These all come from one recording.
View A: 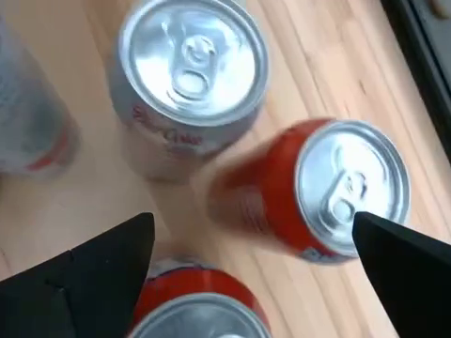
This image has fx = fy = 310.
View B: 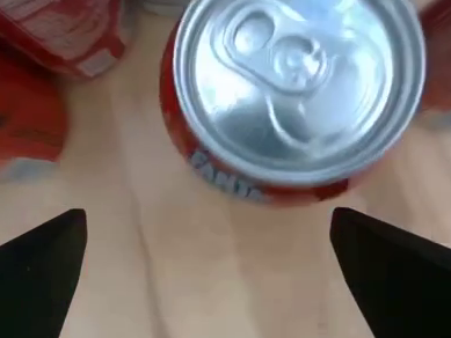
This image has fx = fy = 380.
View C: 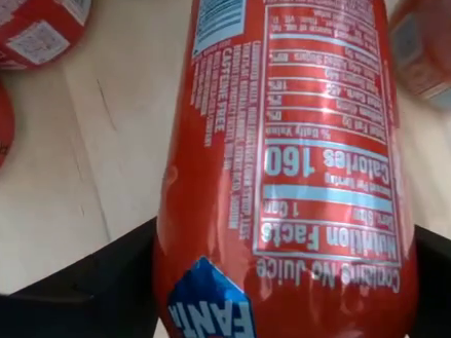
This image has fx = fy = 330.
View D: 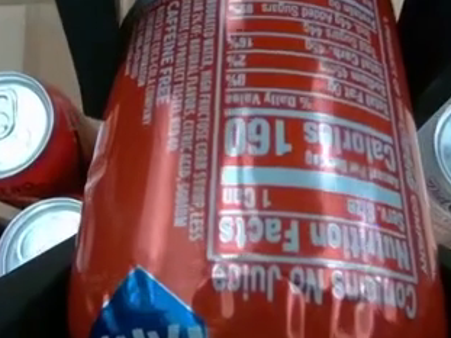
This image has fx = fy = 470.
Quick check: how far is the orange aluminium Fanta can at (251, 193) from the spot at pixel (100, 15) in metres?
0.047 m
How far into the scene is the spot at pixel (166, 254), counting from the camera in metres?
0.064 m
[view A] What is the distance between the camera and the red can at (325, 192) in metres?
0.120 m
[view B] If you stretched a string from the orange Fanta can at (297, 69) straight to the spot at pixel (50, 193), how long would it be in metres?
0.164 m
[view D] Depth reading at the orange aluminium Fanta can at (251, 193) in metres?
0.067 m
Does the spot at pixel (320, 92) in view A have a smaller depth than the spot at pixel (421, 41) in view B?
nope
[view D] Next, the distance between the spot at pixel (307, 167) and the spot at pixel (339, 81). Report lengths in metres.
0.018 m
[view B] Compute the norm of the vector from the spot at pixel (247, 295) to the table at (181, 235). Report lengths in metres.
0.047 m
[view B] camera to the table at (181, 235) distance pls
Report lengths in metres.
0.202 m
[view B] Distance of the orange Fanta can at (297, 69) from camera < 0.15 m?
yep
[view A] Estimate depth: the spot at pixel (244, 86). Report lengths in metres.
0.116 m
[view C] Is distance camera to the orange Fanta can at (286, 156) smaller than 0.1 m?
yep
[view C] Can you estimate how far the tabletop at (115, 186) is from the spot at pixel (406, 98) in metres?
0.142 m
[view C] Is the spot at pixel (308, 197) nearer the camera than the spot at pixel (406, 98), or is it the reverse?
the spot at pixel (308, 197)
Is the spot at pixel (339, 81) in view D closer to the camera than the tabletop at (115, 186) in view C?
yep
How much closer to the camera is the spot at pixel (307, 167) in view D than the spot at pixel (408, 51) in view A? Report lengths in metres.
0.231 m
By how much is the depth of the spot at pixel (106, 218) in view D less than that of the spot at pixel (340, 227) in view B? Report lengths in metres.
0.034 m
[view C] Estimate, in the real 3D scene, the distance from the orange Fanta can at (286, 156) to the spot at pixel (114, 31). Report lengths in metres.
0.126 m
